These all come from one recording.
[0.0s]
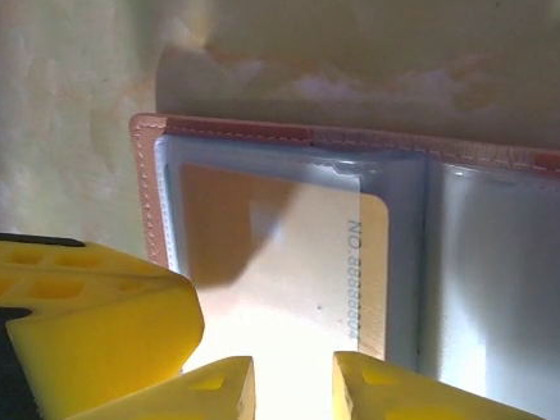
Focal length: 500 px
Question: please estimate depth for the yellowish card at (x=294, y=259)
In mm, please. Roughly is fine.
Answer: 108

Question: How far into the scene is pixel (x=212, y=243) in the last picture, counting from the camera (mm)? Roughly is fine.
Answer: 124

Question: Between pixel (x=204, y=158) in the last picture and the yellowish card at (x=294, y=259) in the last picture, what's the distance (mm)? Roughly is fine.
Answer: 32

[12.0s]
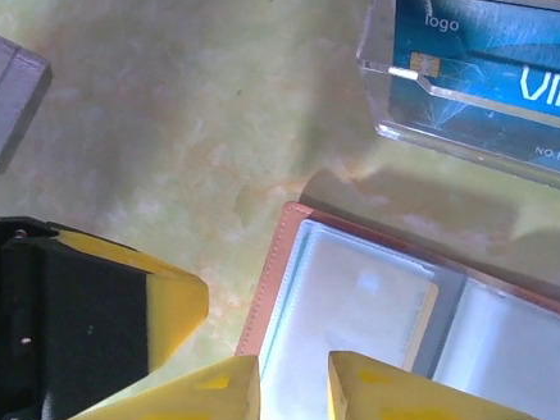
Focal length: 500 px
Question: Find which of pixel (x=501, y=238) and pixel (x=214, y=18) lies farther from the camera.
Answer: pixel (x=214, y=18)

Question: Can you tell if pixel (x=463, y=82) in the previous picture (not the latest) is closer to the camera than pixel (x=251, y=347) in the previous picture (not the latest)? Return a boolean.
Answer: true

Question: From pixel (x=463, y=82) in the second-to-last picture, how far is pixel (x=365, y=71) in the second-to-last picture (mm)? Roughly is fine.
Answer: 19

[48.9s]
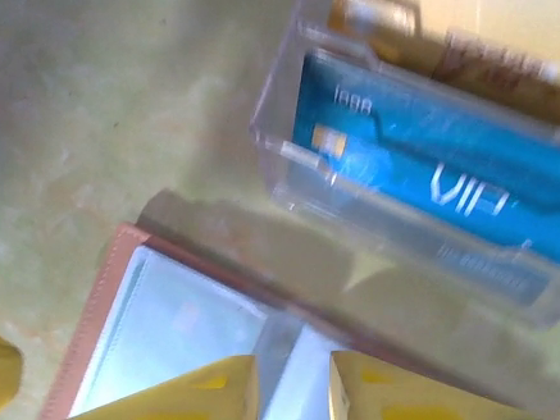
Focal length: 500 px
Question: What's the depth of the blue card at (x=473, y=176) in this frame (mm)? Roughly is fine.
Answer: 136

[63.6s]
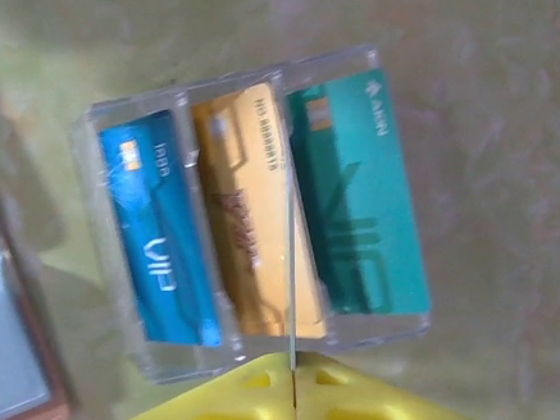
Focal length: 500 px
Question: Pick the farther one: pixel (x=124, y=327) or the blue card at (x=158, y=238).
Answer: pixel (x=124, y=327)

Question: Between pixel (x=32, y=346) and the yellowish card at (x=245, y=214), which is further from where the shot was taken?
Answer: pixel (x=32, y=346)

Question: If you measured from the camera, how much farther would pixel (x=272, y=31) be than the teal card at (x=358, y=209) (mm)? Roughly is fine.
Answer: 45

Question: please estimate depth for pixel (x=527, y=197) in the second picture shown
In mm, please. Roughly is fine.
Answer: 187

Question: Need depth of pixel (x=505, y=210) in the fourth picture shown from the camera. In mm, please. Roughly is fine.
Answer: 247

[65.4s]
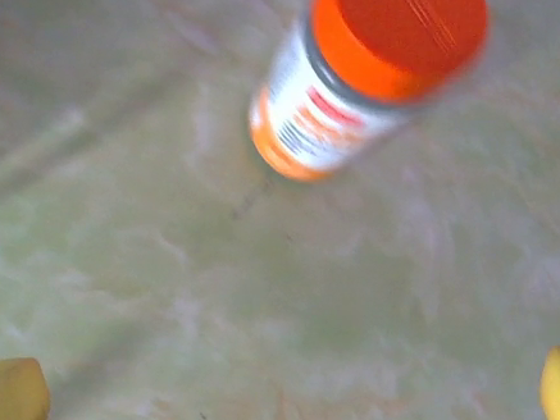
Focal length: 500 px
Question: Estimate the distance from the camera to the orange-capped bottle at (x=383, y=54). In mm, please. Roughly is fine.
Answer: 136

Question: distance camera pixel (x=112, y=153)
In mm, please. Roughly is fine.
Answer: 215

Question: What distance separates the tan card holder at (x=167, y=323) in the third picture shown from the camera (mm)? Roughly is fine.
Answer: 187

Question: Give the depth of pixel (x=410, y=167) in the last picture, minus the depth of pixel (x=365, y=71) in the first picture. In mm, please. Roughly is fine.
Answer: 159

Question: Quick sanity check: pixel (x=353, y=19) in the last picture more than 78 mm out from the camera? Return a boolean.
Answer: true

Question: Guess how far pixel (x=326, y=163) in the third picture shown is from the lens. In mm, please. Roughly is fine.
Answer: 154

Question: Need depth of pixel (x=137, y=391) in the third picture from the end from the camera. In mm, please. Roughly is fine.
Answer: 190

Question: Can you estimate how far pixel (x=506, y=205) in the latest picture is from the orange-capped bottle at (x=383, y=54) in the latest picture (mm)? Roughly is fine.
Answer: 165

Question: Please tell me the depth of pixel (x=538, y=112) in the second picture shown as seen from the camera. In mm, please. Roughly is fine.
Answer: 164

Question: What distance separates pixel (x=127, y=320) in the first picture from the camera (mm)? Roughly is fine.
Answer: 100

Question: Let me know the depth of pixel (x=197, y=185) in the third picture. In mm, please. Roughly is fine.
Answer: 198

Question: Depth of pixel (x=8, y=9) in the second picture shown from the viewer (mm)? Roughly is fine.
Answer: 342

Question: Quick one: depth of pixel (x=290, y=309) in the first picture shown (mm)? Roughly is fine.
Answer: 113

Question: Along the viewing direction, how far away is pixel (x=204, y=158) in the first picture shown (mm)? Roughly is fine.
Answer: 116

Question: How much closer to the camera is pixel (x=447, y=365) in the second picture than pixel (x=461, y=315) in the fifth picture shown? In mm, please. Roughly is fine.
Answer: 58

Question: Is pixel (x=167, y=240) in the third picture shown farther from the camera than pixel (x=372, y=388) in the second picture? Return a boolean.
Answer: true

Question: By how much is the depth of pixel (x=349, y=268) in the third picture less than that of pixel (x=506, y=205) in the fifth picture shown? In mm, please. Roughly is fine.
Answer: 87

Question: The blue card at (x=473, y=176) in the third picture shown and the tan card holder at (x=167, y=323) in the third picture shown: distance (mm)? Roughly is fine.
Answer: 119

